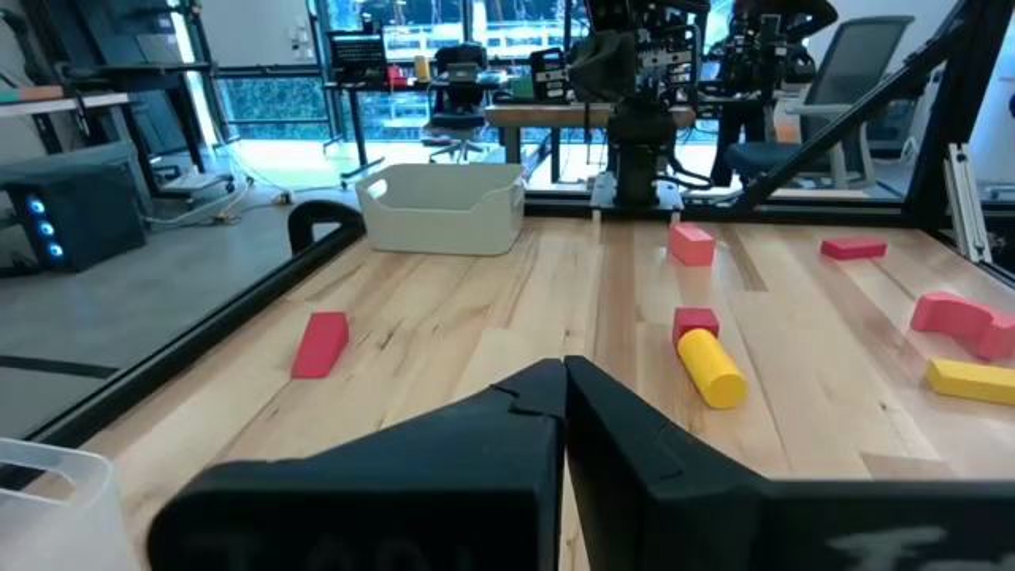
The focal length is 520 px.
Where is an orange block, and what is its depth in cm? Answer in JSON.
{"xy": [692, 245], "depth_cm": 57.2}
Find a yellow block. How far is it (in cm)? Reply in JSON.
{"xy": [714, 371], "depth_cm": 35.2}
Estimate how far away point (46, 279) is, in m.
2.752
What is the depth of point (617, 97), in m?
0.517
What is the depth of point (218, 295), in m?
2.515
